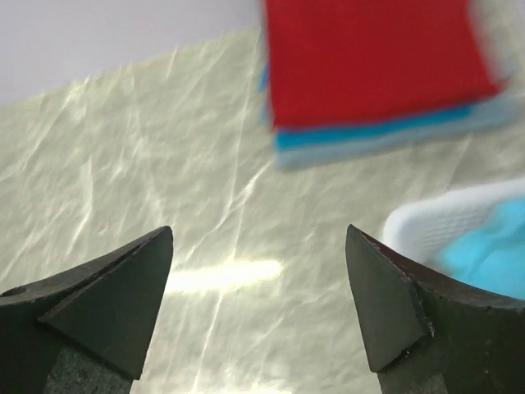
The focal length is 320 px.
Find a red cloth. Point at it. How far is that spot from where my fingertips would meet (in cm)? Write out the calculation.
Where the fingertips would meet: at (257, 235), depth ≈ 14.9 cm
Red cloth: at (353, 61), depth ≈ 37.8 cm
Forward = object depth − fingertip depth = 37.8 − 14.9 = 22.9 cm
Right of the fingertips ≈ 10.4 cm
Down from the fingertips ≈ -17.7 cm
Straight-line distance = √(forward² + right² + down²) = √(22.9² + 10.4² + (-17.7)²) = 30.8 cm
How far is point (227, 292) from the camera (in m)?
0.41
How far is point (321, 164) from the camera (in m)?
0.42
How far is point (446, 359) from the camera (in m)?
0.07
